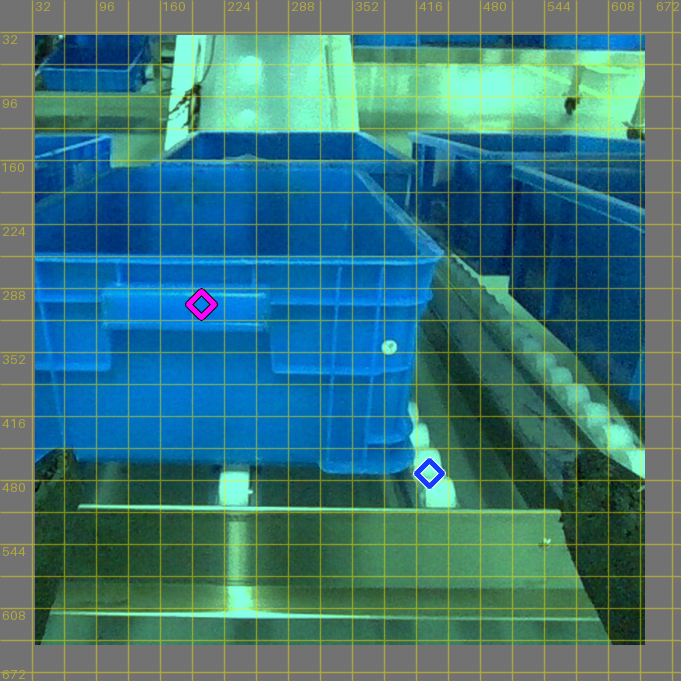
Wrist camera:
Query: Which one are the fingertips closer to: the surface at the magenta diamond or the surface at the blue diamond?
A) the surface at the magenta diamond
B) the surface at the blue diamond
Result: A)
